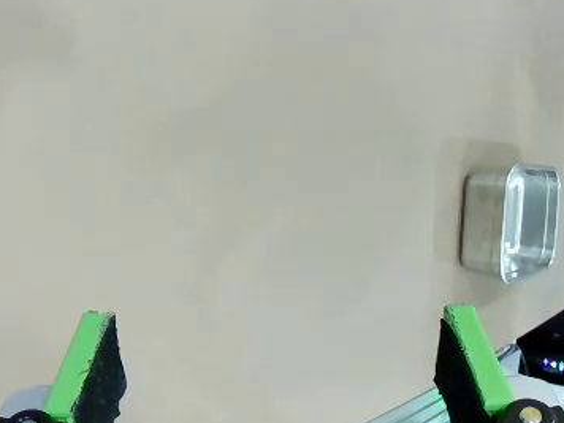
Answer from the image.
Check whether pixel (x=563, y=360) lies at a greater depth than pixel (x=29, y=320).
Options: No | Yes
=> Yes
From where the camera stands, is pixel (x=457, y=251) or pixel (x=303, y=365) closer?
Options: pixel (x=457, y=251) | pixel (x=303, y=365)
=> pixel (x=303, y=365)
hey which is further back, pixel (x=60, y=149) or pixel (x=252, y=297)
Options: pixel (x=252, y=297) | pixel (x=60, y=149)
=> pixel (x=252, y=297)
How far is pixel (x=224, y=339) from where the picture was taken?
Options: 20.6 cm | 38.2 cm
=> 38.2 cm
Taking depth into account, what's the distance between pixel (x=29, y=320) and pixel (x=60, y=149)?
Options: 5.1 cm | 9.3 cm
=> 9.3 cm
